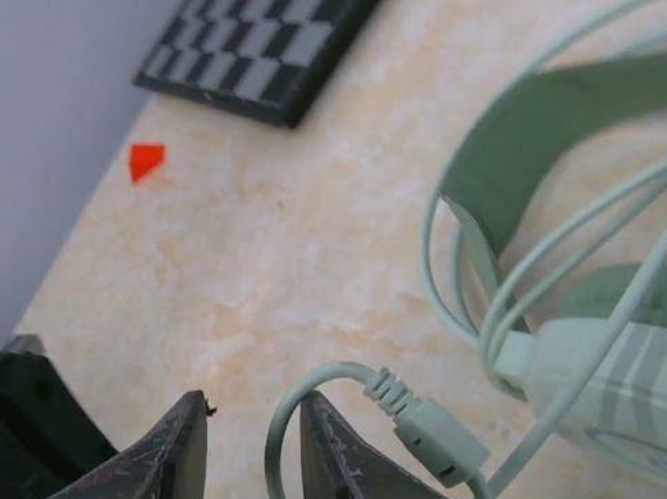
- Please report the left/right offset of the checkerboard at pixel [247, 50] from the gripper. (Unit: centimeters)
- left: 1.5 centimeters
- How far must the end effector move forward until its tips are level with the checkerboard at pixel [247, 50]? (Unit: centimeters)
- 42.9 centimeters
